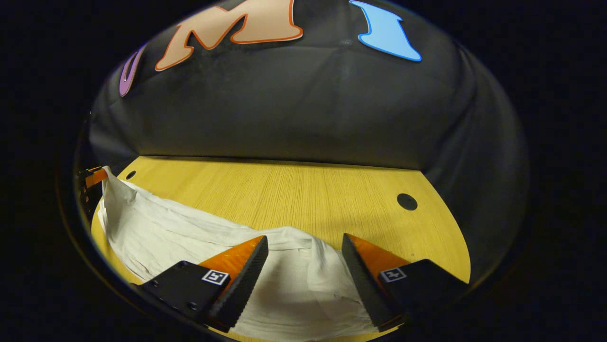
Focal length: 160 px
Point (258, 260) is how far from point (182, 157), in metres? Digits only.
0.468
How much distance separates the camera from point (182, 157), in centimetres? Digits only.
37.4
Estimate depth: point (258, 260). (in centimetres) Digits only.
10.7
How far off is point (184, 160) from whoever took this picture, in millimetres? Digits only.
363
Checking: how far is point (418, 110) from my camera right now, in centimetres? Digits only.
27.0
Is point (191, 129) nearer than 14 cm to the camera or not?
No
